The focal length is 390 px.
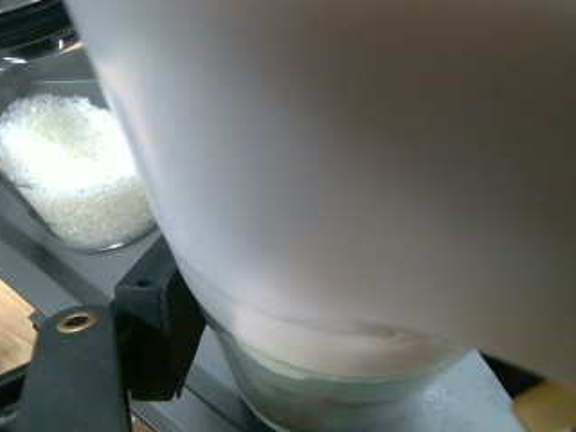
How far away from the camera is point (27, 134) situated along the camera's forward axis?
11.5 centimetres

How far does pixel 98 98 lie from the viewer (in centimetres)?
11.8

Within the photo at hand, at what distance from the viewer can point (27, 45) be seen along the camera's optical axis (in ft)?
0.331

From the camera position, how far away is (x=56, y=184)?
0.130 metres

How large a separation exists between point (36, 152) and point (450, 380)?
0.149 meters

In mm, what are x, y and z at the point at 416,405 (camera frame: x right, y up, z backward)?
(41, -60, -123)

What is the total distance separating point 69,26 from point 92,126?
2.9 centimetres

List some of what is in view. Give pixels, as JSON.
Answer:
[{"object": "white jar", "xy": [420, 180]}]

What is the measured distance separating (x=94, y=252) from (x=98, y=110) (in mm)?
64

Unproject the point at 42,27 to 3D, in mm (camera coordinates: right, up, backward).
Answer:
(-63, 48, -101)

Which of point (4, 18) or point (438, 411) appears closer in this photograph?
point (4, 18)

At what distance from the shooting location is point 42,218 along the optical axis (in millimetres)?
144

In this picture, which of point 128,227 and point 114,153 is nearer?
point 114,153

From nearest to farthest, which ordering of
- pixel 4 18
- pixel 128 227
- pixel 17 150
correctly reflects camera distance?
1. pixel 4 18
2. pixel 17 150
3. pixel 128 227

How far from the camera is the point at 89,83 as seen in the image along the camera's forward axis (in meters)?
0.115

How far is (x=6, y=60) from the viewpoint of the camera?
10.1cm

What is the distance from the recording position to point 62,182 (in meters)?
0.129
